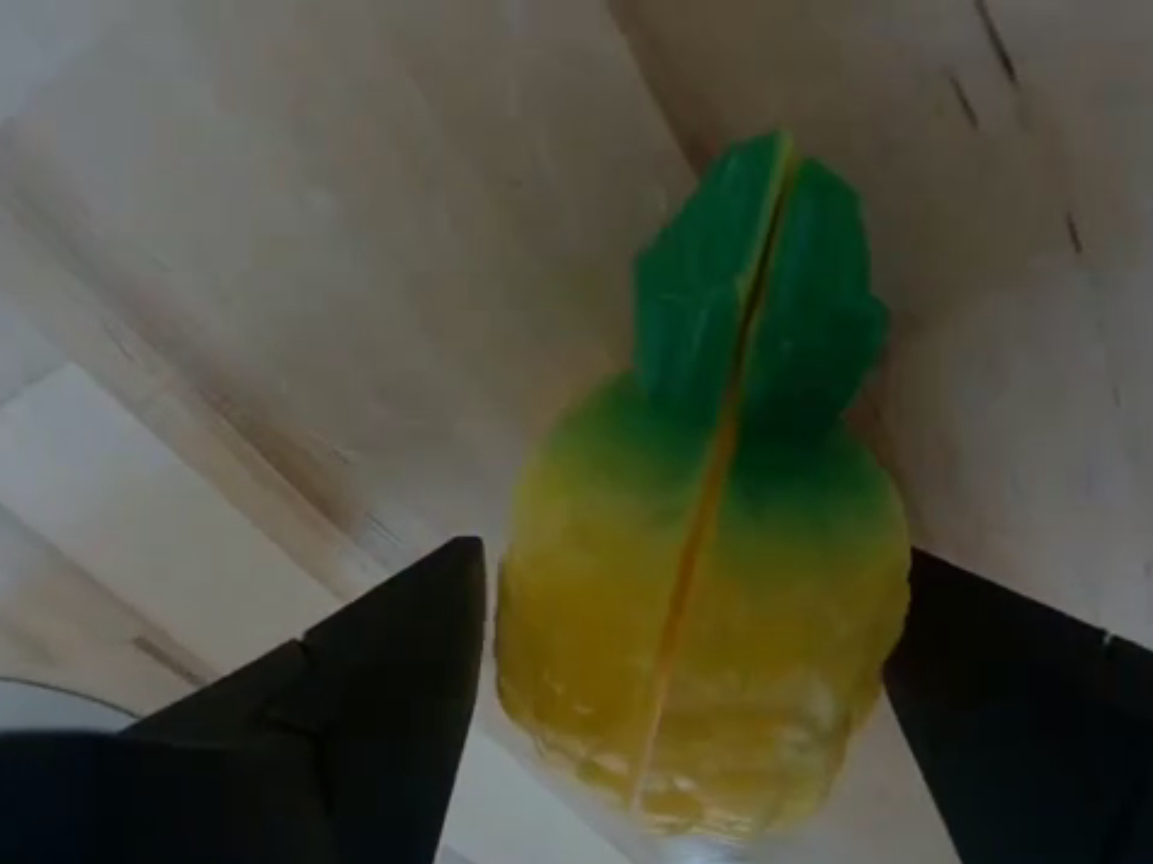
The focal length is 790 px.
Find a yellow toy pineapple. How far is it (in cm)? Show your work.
Location: (710, 605)
Edges: (592, 787), (870, 273)
Apparent size = sqrt((870 - 592)^2 + (787 - 273)^2) = 584 px
Actual size ≈ 6.2 cm
Depth = focal length * actual size / apparent size = 790 * 6.2 / 584 = 8.4 cm
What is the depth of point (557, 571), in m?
0.083
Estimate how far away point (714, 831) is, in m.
0.088
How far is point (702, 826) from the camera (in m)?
0.087
